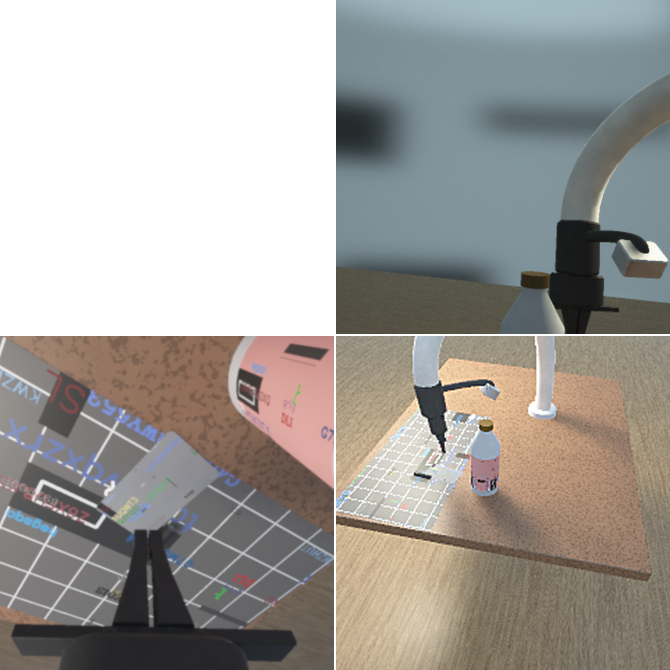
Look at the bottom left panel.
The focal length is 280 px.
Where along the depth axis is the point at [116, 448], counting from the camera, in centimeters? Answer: 19.5
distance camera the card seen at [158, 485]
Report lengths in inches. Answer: 8.5
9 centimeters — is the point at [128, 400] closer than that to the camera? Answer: nope
